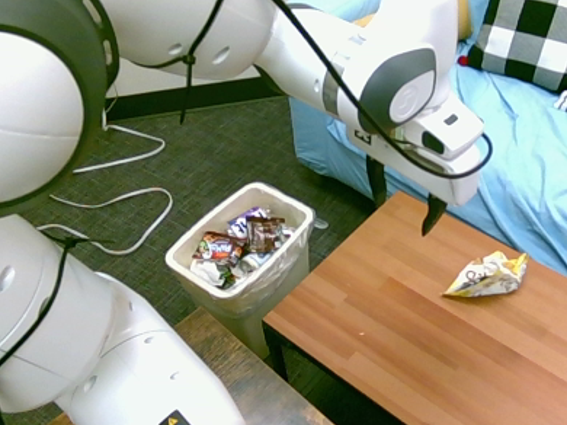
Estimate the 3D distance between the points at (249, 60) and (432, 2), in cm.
26.3
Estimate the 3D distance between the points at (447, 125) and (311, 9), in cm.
19.9
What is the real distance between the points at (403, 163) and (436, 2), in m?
0.227
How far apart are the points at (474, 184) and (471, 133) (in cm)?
7.3
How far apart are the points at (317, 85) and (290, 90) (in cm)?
5.3
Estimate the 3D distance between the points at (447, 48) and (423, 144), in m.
0.114
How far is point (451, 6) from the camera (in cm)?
58.4
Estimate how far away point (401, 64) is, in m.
0.547
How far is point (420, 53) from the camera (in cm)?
56.6
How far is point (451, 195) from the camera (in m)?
0.708
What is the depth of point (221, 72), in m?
0.390
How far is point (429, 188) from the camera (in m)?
0.743
